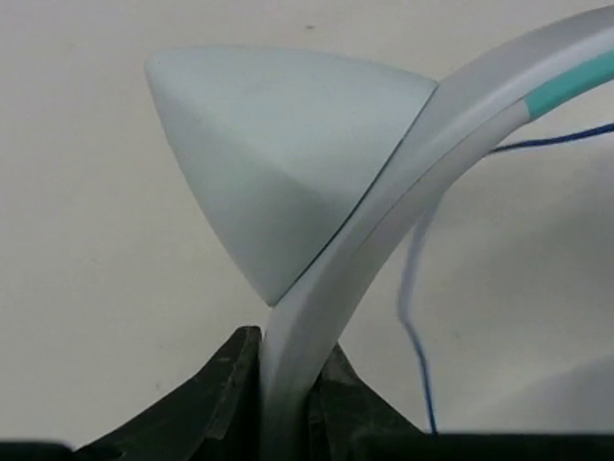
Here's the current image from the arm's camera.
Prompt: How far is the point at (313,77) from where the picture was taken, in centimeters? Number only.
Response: 10.3

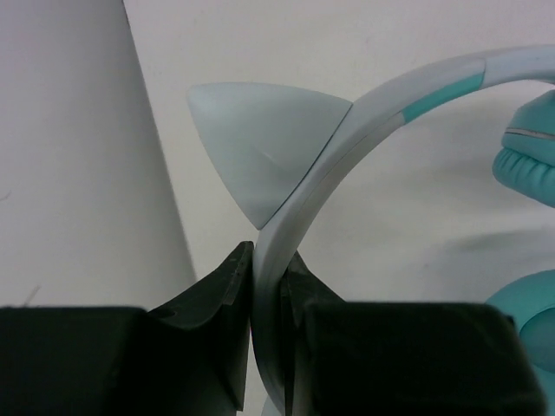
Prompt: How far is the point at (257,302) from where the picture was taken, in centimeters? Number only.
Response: 10.8

